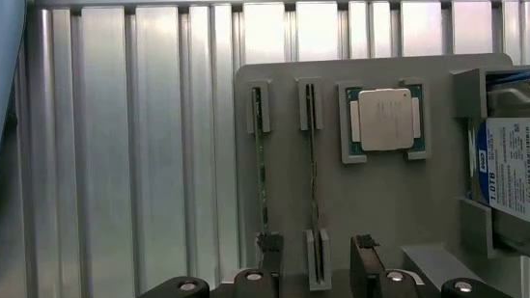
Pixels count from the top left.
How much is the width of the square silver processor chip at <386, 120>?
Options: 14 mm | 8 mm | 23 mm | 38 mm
38 mm
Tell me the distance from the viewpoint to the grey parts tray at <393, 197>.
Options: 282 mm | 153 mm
282 mm
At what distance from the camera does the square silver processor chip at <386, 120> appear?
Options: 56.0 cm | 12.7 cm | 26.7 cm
26.7 cm
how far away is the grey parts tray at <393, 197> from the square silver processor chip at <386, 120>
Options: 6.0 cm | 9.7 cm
6.0 cm
